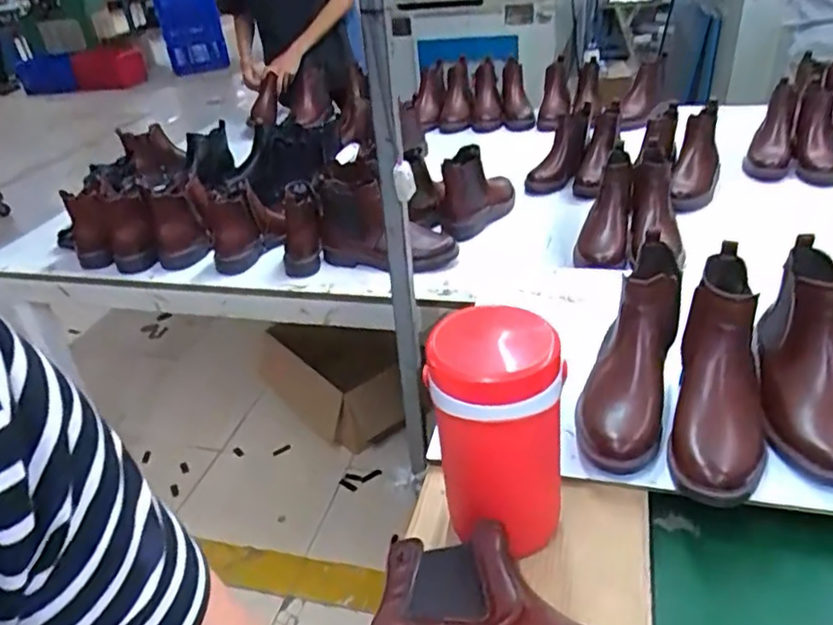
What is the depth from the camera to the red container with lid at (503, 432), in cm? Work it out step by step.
Edge pixels: (525, 309), (514, 557)
Real size across the view ≈ 24.0 cm
Apparent size = sqrt((525 - 514)^2 + (557 - 309)^2) = 248 px
Focal length ≈ 640 px
Depth = focal length * real size / apparent size = 640 * 24.0 / 248 = 61.9 cm
